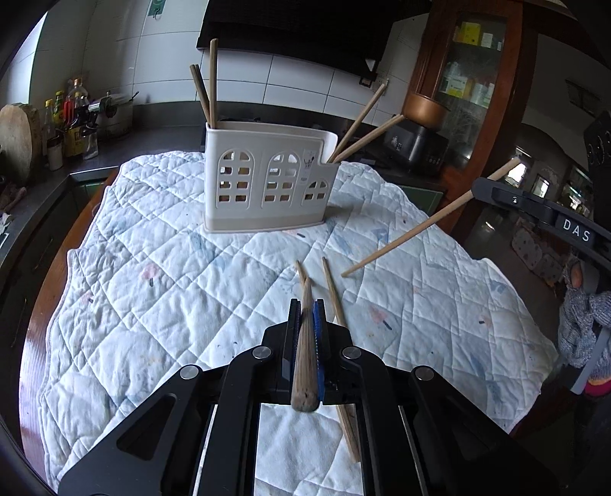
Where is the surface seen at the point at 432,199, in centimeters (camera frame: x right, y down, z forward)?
(60.5, -23.1, 102.4)

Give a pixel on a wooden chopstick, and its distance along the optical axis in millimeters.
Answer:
[304,363], 77 millimeters

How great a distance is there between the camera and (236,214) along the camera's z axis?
307 mm

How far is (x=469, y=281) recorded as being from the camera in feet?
1.172

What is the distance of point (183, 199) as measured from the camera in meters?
0.363

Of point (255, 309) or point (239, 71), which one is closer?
point (255, 309)

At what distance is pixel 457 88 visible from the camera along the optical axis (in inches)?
34.84

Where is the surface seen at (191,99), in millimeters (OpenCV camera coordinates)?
(-534, -676, 825)

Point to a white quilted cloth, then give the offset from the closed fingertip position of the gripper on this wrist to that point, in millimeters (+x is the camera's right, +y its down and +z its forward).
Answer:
(153, 305), offset (-159, 26, 68)

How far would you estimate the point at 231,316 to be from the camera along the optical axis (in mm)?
217

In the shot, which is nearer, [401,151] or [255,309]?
[255,309]

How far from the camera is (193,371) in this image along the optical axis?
0.065 metres

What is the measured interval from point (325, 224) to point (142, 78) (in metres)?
1.081

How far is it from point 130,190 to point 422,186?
106.8 cm

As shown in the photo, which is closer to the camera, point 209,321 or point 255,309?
point 209,321

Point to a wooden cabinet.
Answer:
[477,76]

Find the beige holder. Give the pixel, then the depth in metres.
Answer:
[267, 183], 0.294 metres

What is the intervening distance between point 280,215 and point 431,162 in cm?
95.4

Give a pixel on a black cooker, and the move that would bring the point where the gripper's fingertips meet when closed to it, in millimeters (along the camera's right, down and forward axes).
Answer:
(416,147), offset (489, -483, 783)

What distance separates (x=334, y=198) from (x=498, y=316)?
398mm

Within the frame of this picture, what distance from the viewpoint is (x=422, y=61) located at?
965mm

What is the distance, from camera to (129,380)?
132 mm
